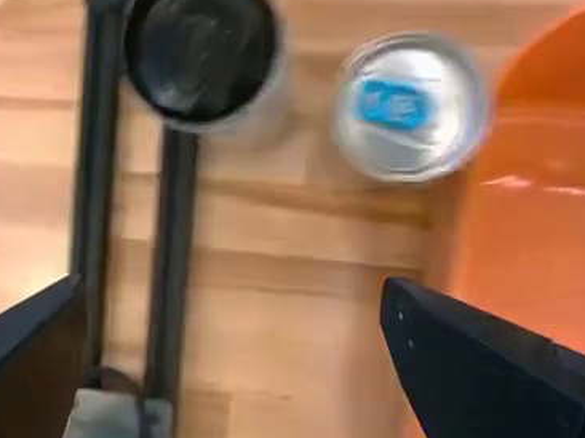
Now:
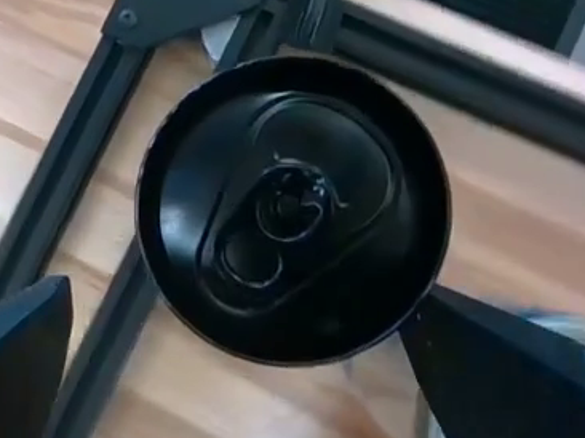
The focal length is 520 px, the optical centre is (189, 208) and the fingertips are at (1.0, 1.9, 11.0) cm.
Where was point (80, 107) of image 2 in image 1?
[92, 66]
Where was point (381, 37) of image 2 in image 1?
out of view
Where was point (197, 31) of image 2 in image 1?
out of view
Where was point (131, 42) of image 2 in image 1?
[107, 3]
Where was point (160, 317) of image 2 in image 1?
[203, 189]
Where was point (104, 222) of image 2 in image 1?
[139, 139]
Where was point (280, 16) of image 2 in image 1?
out of view
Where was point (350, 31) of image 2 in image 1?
out of view
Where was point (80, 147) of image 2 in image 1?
[101, 92]
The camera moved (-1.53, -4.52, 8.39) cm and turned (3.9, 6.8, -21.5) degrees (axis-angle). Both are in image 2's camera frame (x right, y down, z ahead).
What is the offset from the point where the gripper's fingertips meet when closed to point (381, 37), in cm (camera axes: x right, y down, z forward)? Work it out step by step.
Match in image 1: out of view, so can't triangulate
Depth by eye ≈ 22.8 cm
Right of the camera = (x - centre x) × depth / focal length = (381 - 189) × 22.8 / 520 = 8.4 cm
Down from the camera = (y - centre y) × depth / focal length = (37 - 208) × 22.8 / 520 = -7.5 cm
From the fingertips = (right, down, depth) - fingertips = (8.4, -7.5, 22.8) - (1.0, 1.9, 11.0) = (7.4, -9.4, 11.8) cm
Between the fingers? no
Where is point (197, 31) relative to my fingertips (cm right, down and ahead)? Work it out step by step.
Match in image 1: out of view, so can't triangulate
Depth by eye ≈ 23.5 cm
Right of the camera = (x - centre x) × depth / focal length = (197 - 189) × 23.5 / 520 = 0.4 cm
Down from the camera = (y - centre y) × depth / focal length = (31 - 208) × 23.5 / 520 = -8.0 cm
From the fingertips = (right, down, depth) - fingertips = (0.4, -8.0, 23.5) - (1.0, 1.9, 11.0) = (-0.6, -9.9, 12.5) cm
Between the fingers? no
